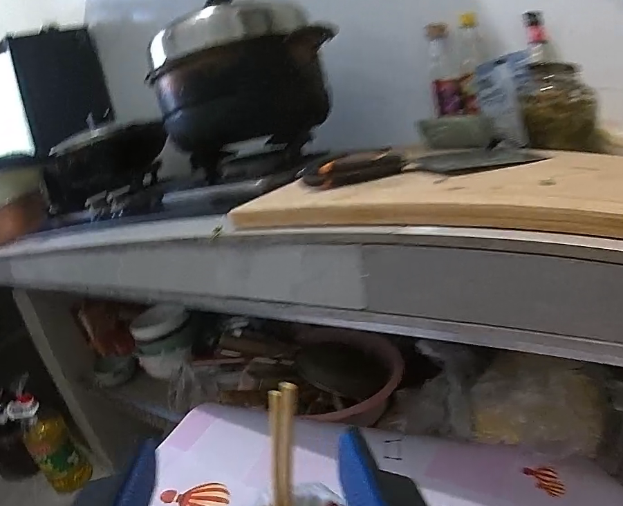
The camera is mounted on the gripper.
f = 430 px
| farther of pixel (301, 79) and pixel (422, 260) | pixel (301, 79) |
| pixel (537, 144) ↔ pixel (36, 488) distance (millimetres) | 1622 |
| sensor-to-pixel (537, 144) distance (millimetres) | 530 |
